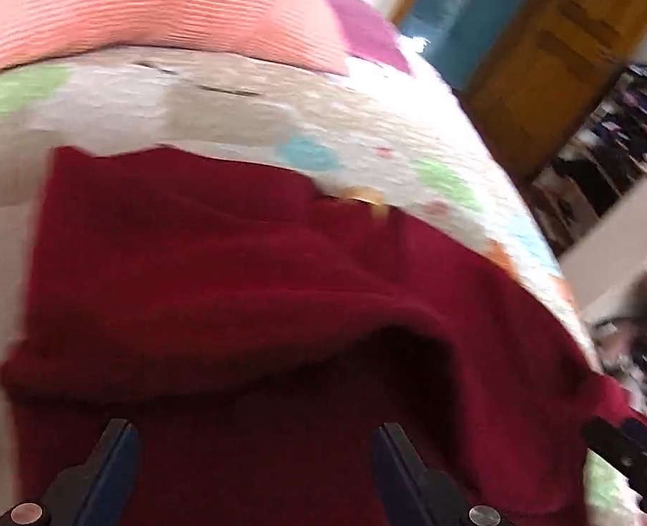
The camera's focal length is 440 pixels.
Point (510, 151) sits 248.8cm from the camera.
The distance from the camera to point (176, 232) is 21.5cm.
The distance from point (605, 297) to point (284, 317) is 162.6cm.
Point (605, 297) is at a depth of 139.8cm.
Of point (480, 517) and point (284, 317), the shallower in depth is point (480, 517).
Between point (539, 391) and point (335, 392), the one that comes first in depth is point (335, 392).
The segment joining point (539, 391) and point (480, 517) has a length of 26.6cm.
